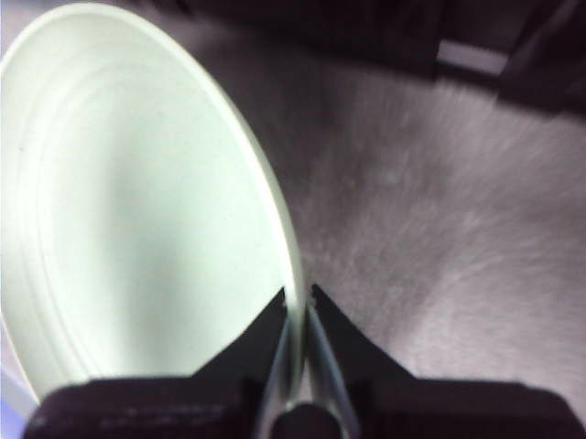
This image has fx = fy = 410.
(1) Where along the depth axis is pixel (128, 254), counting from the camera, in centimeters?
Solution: It's about 20.7 cm away.
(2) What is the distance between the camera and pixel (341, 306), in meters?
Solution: About 0.207 m.
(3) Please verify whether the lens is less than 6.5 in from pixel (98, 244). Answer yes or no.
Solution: No.
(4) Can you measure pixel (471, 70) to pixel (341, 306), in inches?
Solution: I get 4.8 in.
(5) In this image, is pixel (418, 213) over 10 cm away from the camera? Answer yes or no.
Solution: Yes.
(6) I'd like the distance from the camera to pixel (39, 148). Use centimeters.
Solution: It's roughly 20.7 cm from the lens.
